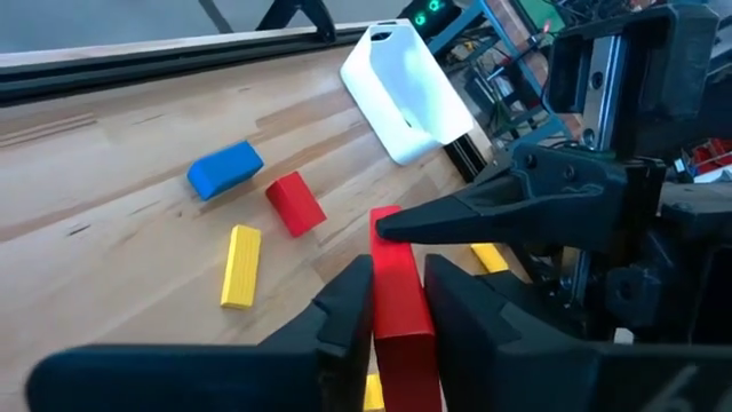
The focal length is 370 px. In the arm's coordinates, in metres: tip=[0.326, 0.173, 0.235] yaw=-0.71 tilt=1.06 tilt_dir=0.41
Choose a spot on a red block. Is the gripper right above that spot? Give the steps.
Red block: pixel (399, 315)
Going straight down, the gripper lands at: (397, 276)
Error right in the picture ≈ -0.006 m
Error up in the picture ≈ -0.014 m
Picture right, in the arm's axes = (cos(yaw), sin(yaw)) = (cos(-0.71), sin(-0.71)) = (0.758, -0.652)
Picture up, in the arm's axes = (-sin(yaw), cos(yaw)) = (0.652, 0.758)
Move = error right · picture right + error up · picture up = -0.006 · (0.758, -0.652) + (-0.014) · (0.652, 0.758) = (-0.014, -0.007) m
Goal = tip + move = (0.326, 0.173) + (-0.014, -0.007) = (0.312, 0.166) m
Length of the move = √((-0.014)² + (-0.007)²) = 0.016 m
Lined up (within 0.02 m)? 0.016 < 0.02, so yes
